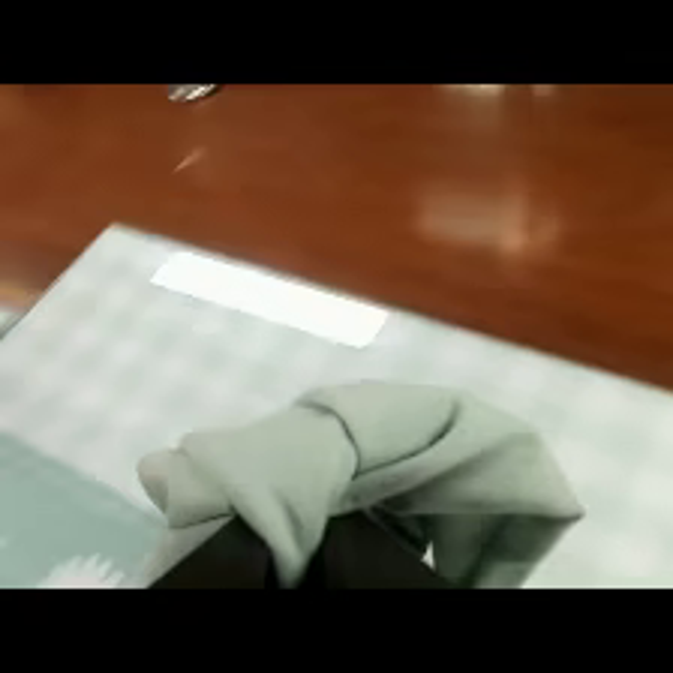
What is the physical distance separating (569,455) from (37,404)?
0.619 m

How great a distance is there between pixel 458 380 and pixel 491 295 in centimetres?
12.5

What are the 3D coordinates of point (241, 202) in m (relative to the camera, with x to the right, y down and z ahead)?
(-0.073, -0.249, 0.999)

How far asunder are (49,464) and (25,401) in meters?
0.106

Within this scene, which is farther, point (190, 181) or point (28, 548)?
point (190, 181)

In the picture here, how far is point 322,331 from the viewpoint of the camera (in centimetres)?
82.0

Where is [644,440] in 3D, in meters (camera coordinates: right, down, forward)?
(0.336, 0.063, 0.660)

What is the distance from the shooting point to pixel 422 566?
141 mm

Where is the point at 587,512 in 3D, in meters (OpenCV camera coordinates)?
(0.271, 0.127, 0.635)

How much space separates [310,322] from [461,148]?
1.154 ft

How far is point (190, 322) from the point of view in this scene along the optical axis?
87.5 cm

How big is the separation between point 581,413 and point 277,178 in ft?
1.811

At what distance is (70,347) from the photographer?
35.47 inches

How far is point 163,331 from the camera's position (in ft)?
2.881

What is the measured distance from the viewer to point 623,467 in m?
0.648

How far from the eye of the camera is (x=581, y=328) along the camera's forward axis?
74.7 centimetres

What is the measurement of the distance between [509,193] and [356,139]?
0.836ft

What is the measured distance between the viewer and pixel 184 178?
1060mm

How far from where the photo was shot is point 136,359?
86.4cm
